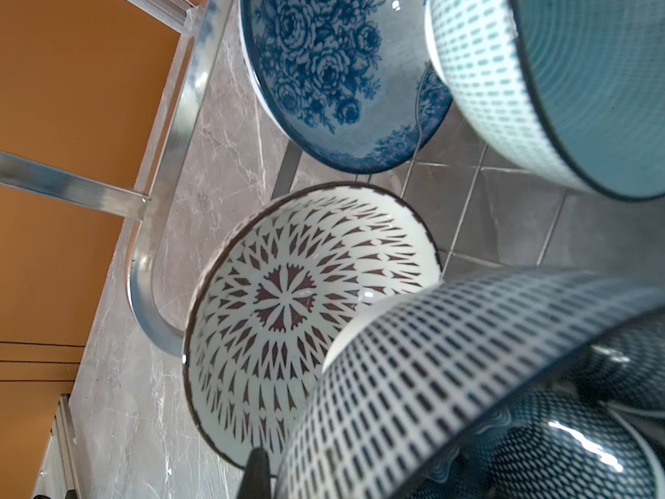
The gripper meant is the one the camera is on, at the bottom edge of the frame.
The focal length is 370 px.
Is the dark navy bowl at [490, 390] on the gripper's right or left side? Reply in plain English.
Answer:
Right, judging by the image.
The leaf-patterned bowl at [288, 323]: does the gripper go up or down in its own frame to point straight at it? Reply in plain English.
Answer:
Shift down.
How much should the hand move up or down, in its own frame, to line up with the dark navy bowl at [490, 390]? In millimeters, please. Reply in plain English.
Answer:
Moving 50 mm up aligns it.
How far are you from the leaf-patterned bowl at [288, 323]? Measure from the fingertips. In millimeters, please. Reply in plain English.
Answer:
I estimate 91 mm.
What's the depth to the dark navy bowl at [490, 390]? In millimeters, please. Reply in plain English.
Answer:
It's 51 mm away.
